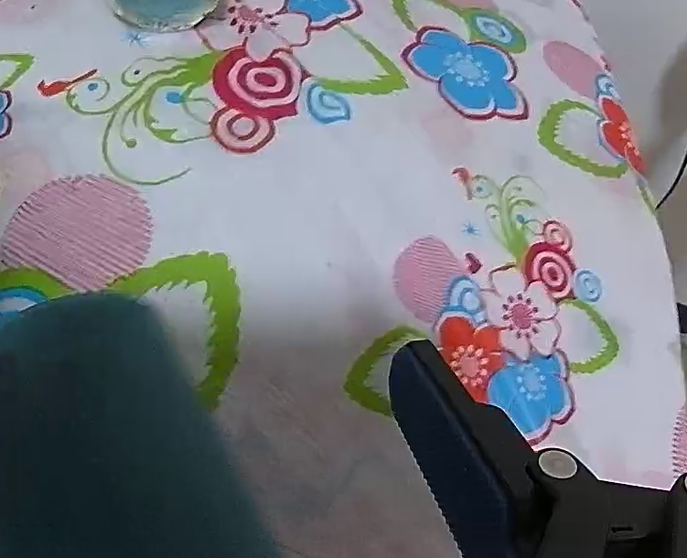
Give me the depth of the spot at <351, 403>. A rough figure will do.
Roughly 8 inches from the viewpoint.

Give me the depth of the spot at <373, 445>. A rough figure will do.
Roughly 7 inches from the viewpoint.

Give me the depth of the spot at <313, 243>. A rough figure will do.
Roughly 9 inches from the viewpoint.

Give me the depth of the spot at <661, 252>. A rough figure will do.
Roughly 11 inches from the viewpoint.

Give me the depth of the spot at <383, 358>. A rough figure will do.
Roughly 8 inches from the viewpoint.

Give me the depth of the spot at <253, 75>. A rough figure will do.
Roughly 10 inches from the viewpoint.

